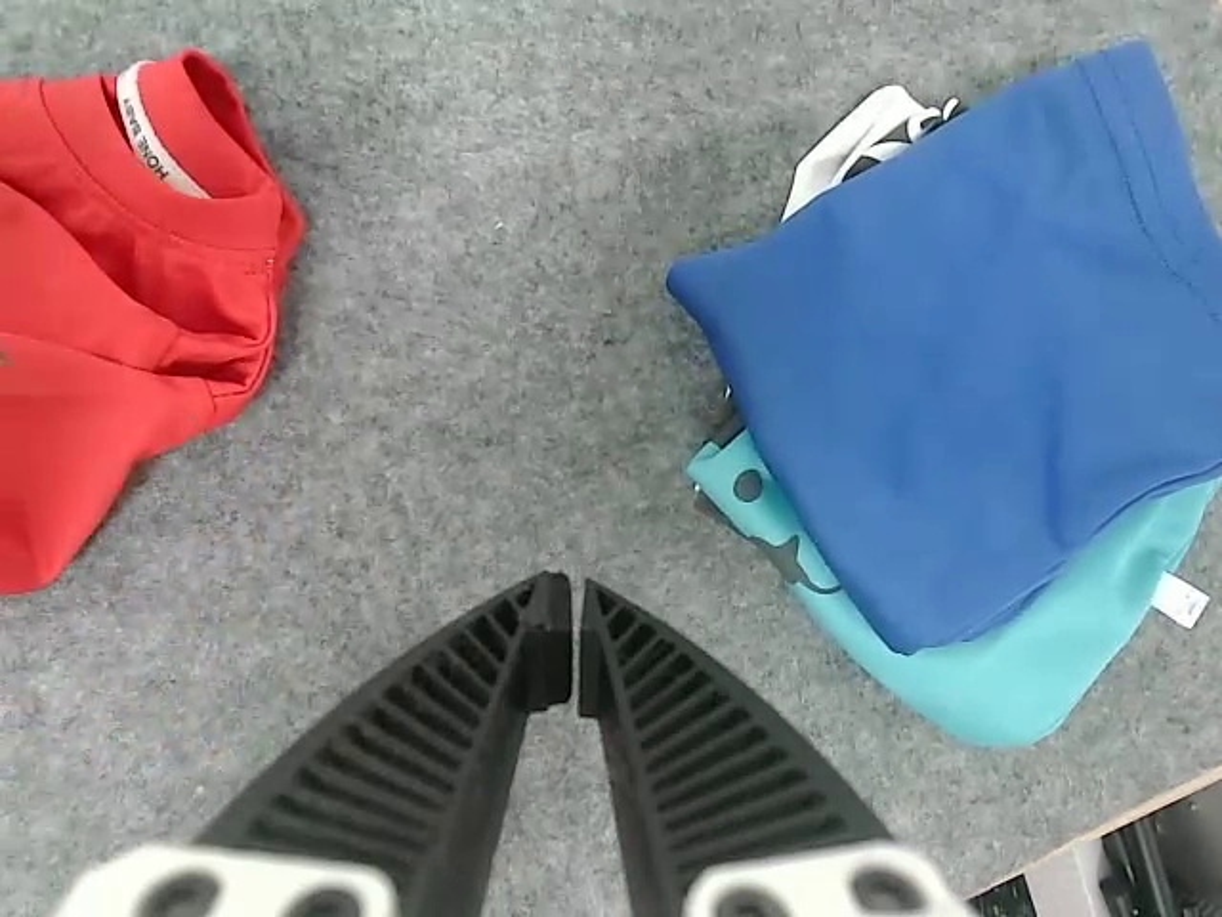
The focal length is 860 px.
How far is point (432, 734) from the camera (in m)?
0.10
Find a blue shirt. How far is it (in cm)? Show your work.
Pixel: (972, 365)
Edge pixels: (902, 156), (1099, 529)
Span in the image = √((1099 - 902)² + (529 - 156)²) = 422 px
Real span ≈ 12.9 cm
Depth = focal length × real span / span in the image = 860 × 12.9 / 422 = 26.3 cm
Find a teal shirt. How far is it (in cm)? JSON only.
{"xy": [1011, 671], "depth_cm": 26.5}
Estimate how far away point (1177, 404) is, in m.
0.26
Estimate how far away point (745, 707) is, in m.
0.10
